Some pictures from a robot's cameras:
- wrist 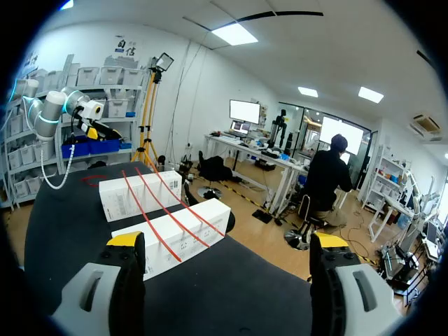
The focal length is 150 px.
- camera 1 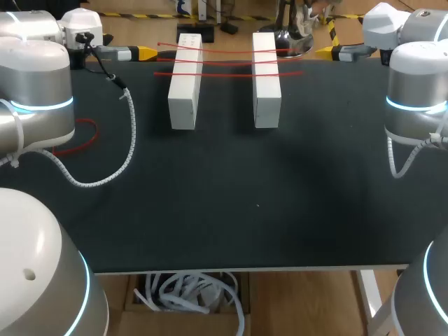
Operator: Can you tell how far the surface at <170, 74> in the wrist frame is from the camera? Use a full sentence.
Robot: Looking through the camera, the surface at <170, 74> in the wrist frame is about 205 centimetres away.
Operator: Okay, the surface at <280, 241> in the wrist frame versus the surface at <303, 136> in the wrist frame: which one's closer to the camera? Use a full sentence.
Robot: In the depth comparison of the surface at <280, 241> in the wrist frame and the surface at <303, 136> in the wrist frame, the closer one is the surface at <280, 241> in the wrist frame.
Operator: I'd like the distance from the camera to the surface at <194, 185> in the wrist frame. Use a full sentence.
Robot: Looking through the camera, the surface at <194, 185> in the wrist frame is about 228 centimetres away.
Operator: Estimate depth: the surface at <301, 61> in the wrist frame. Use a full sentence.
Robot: The surface at <301, 61> in the wrist frame appears at a camera distance of 203 centimetres.
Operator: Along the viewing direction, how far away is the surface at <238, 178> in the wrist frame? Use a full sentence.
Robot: Judging by eye, the surface at <238, 178> in the wrist frame is 285 centimetres from the camera.
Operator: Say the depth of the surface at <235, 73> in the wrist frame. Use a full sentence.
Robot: The depth of the surface at <235, 73> in the wrist frame is 315 centimetres.
